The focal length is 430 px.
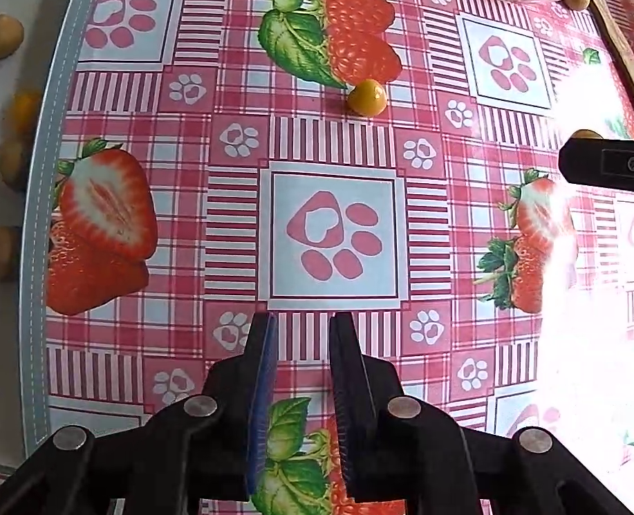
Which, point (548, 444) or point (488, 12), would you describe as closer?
point (548, 444)

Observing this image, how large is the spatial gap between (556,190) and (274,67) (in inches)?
7.60

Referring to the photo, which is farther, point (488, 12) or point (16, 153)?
point (488, 12)

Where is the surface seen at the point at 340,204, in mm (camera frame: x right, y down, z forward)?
(12, -27, 215)

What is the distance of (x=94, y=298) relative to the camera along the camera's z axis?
0.606ft

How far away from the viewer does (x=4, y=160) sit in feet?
0.509

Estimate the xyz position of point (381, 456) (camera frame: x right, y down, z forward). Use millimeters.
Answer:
(13, 39, 76)

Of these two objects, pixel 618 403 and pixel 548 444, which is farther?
pixel 618 403

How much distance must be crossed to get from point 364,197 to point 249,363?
0.140 metres

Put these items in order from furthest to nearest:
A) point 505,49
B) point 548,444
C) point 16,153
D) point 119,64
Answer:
point 505,49 → point 119,64 → point 16,153 → point 548,444

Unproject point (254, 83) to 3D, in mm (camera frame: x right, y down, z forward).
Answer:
(-33, -92, 212)

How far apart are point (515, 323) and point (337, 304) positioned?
0.109 metres

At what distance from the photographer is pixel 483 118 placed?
9.47 inches

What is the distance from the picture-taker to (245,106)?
210 mm

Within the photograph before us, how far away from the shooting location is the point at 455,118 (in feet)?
0.771

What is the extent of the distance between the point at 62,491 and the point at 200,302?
145 millimetres

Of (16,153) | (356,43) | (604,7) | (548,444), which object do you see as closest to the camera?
(548,444)

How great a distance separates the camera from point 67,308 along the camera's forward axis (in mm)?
181

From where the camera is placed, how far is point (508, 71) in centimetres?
25.1

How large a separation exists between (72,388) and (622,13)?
1.785ft

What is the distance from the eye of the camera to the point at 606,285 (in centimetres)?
25.0

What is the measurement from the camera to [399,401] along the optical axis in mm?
85

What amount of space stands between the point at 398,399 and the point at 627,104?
35.3 cm
